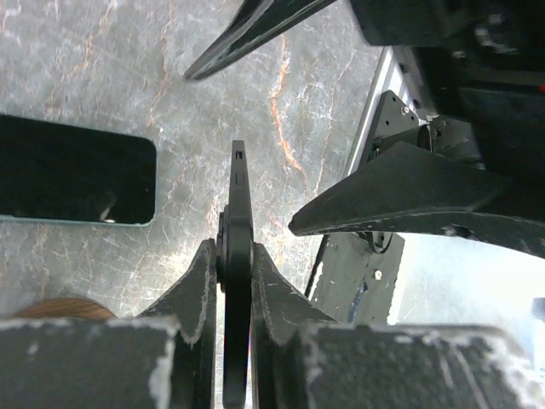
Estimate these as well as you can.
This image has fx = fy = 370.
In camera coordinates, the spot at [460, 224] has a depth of 15.4 cm.
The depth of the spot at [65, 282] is 24.1 cm.
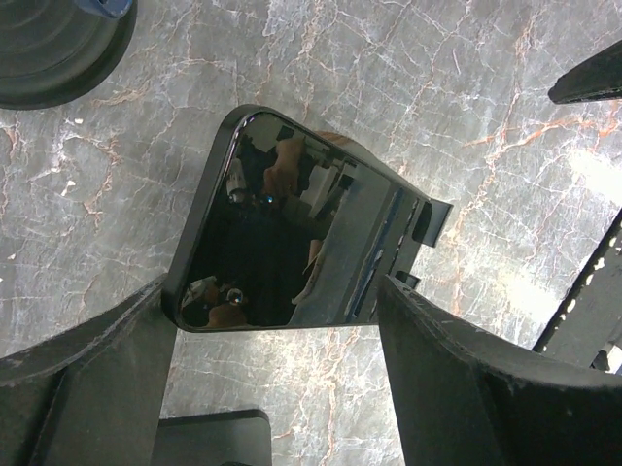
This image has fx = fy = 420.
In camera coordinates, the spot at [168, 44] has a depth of 20.9 cm.
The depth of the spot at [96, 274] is 21.2 cm.
